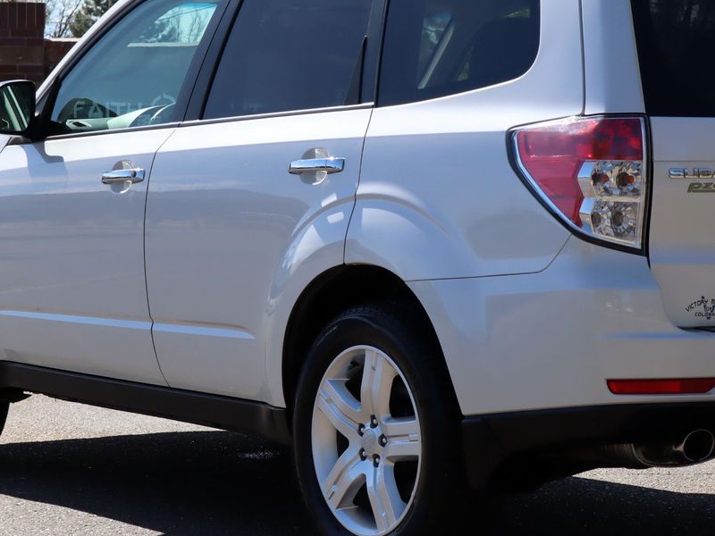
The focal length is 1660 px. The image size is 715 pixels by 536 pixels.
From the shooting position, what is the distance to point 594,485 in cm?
667

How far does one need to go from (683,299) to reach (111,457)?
11.9 feet

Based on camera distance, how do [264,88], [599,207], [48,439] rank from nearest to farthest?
[599,207]
[264,88]
[48,439]

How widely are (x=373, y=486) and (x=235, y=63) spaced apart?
1.63m

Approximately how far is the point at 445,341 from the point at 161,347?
1457 millimetres

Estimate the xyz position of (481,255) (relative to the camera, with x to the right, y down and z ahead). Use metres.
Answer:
(0.34, -0.03, 4.58)

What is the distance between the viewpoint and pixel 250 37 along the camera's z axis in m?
5.78

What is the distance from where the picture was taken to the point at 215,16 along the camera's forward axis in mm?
5978

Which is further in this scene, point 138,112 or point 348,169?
point 138,112

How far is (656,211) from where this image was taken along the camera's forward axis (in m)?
4.38

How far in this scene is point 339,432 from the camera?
521cm

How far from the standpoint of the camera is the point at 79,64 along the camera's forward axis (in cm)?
662

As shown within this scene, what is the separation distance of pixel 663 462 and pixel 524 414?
1.31 ft

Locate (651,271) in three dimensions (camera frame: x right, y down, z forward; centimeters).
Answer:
(78, 1, 436)

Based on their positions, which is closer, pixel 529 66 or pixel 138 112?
pixel 529 66

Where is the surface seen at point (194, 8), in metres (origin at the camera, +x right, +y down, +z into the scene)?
(-0.60, -0.96, 6.18)

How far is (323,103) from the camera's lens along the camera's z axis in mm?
5384

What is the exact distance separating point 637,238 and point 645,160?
0.21 metres

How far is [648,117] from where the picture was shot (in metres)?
4.42

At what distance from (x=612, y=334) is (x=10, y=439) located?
13.7ft

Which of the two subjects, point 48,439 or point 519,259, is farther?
point 48,439

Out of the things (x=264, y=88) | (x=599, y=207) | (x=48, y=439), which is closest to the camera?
(x=599, y=207)

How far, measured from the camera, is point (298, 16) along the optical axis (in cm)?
564
